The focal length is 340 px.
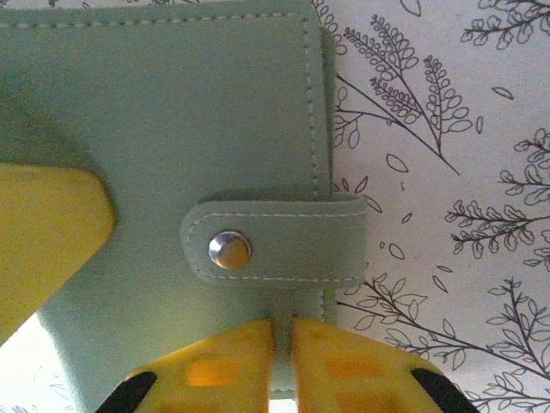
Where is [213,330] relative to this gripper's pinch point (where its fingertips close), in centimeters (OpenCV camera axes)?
(-2.0, 0.0, 0.3)

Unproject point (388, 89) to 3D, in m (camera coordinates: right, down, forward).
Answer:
(0.027, -0.029, 0.082)

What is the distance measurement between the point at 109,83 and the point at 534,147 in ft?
0.33

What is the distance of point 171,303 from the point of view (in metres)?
0.09

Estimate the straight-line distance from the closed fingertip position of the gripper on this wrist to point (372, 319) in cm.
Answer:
2.7

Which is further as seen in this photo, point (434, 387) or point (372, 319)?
point (372, 319)

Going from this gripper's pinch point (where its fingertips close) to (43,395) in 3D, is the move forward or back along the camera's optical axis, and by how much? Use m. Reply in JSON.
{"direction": "forward", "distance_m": 0.059}

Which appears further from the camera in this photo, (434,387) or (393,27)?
(393,27)

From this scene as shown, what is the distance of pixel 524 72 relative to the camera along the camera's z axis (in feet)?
0.24

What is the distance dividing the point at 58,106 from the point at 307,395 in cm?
8.7

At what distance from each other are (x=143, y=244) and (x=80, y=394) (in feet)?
0.19

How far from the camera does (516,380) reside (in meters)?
0.09

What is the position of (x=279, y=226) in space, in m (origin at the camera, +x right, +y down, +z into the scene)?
(0.001, 0.005, 0.080)

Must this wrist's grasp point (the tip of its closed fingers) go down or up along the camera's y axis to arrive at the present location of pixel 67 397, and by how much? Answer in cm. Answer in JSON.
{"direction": "down", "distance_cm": 4.9}

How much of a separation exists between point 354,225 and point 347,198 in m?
0.01

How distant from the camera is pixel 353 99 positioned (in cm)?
8.5

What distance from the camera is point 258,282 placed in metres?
0.08

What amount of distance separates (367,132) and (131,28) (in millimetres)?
62

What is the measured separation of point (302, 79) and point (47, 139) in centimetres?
6.7

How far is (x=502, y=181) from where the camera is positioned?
3.11 inches

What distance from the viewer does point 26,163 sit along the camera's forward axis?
0.09 m

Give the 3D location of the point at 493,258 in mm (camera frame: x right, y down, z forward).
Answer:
(54, 13, 84)

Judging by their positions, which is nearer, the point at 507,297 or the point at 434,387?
the point at 434,387

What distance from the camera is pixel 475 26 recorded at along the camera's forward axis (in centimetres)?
7.4

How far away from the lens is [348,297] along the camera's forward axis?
97mm
